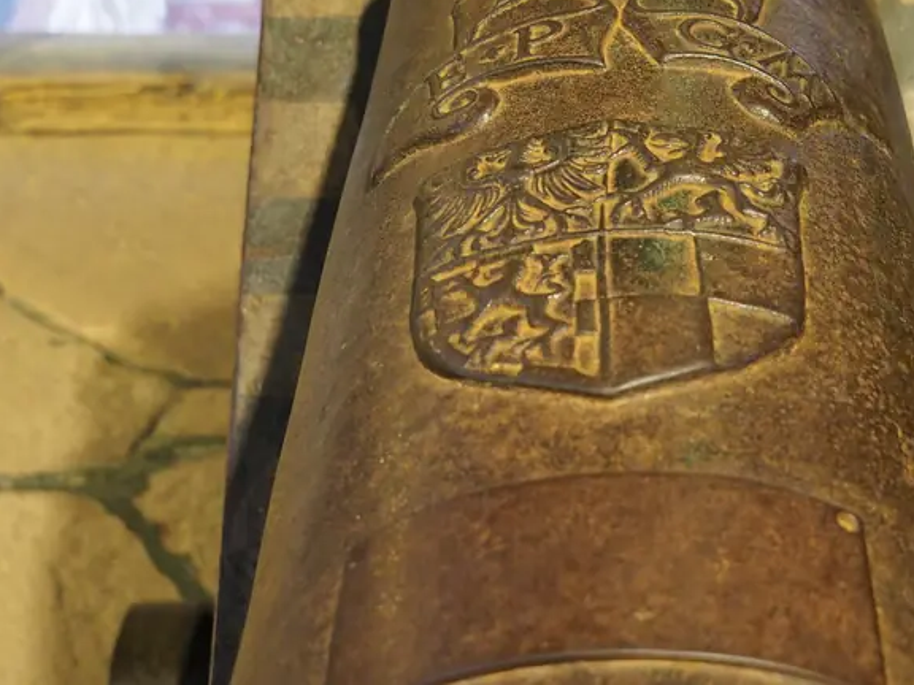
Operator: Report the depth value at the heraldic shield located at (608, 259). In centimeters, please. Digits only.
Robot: 108.0
